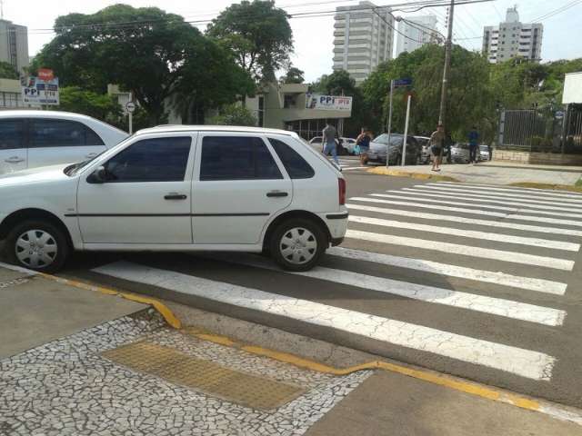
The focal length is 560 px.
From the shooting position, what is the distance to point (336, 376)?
4090mm

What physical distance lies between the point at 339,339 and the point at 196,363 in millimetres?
1311

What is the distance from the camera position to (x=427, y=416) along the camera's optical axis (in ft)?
11.4

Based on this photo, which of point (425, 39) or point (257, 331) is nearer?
point (257, 331)

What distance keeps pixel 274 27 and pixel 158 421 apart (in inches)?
2457

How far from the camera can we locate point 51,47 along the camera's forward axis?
42188 mm

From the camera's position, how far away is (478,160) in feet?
115

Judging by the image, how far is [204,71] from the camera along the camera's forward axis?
147ft

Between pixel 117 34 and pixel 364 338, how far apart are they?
42.7m

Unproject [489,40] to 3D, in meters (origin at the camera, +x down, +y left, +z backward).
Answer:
(-24.00, -26.82, -75.25)

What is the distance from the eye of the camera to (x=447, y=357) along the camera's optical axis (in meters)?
4.53

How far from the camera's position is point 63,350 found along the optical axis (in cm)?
411

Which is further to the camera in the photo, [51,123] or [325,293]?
[51,123]

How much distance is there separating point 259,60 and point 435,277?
59.2 m

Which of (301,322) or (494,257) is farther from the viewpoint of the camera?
(494,257)

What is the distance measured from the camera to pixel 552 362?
14.6ft

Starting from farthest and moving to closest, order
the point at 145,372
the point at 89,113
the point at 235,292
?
the point at 89,113, the point at 235,292, the point at 145,372

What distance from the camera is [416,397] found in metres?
3.72

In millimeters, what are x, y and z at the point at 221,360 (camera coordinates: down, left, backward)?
(1099, 537, -4305)

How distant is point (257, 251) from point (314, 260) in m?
0.68

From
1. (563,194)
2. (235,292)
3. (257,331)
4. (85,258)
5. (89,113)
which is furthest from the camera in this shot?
(89,113)

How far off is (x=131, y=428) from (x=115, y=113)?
126ft

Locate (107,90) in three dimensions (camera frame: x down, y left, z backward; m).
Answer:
(-10.13, 14.53, -44.19)
